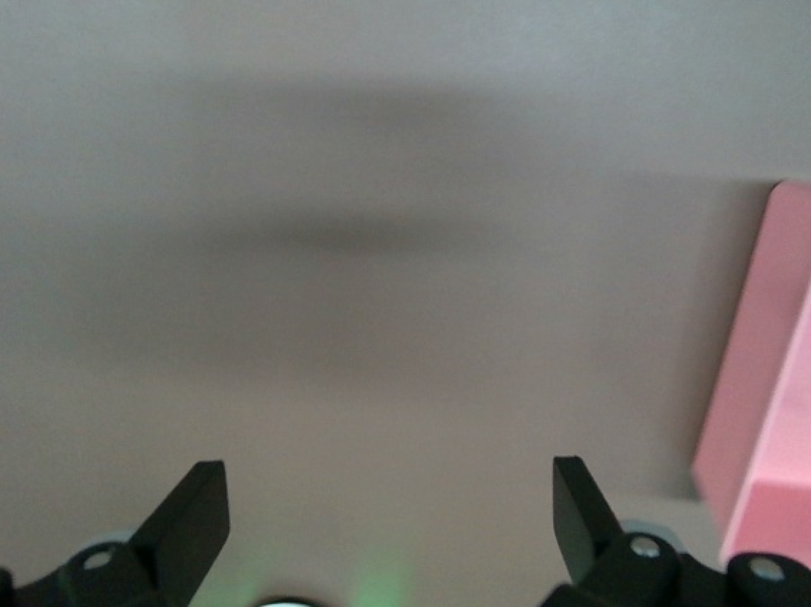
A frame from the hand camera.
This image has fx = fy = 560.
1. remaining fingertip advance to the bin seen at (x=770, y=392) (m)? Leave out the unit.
0.244
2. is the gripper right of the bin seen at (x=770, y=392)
nope
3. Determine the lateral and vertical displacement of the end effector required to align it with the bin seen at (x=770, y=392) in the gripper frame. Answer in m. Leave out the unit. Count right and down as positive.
0.271, 0.066
